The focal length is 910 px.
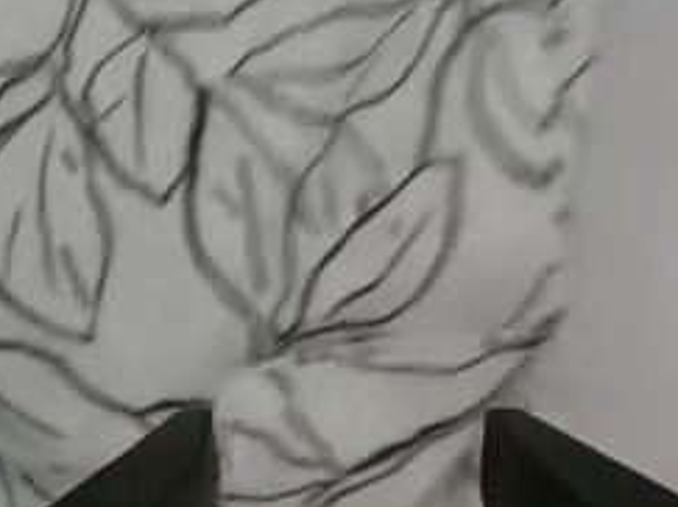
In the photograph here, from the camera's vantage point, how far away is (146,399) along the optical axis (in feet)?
0.56

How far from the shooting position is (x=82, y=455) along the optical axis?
0.17 meters

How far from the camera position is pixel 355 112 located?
20.0 centimetres

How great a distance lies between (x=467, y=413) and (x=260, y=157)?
0.223 feet

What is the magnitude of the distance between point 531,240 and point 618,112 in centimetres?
4.0

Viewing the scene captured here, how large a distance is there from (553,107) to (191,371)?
0.10 metres

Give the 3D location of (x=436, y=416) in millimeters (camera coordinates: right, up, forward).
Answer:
(19, -33, 180)

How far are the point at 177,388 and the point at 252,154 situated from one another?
52 millimetres

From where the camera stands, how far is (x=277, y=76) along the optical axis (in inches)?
7.77

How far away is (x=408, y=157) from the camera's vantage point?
20.0cm

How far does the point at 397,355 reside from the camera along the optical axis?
0.18m

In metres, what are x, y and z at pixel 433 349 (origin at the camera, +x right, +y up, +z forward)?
(0.019, -0.020, 0.188)

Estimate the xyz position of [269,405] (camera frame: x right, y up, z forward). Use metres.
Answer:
(-0.014, -0.029, 0.171)

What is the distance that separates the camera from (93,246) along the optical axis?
0.17m

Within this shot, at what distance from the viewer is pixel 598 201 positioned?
8.42 inches

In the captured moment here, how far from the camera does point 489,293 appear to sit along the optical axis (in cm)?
19.8

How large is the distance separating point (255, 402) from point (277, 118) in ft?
0.20
